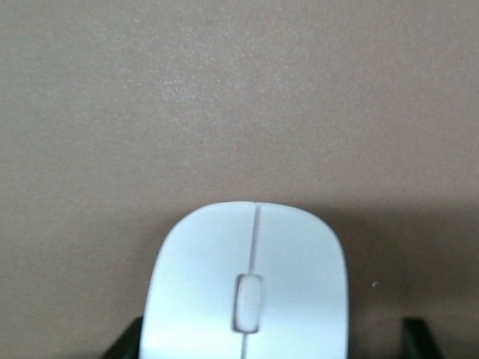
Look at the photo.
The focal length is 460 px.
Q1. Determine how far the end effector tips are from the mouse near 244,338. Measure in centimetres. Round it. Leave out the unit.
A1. 4

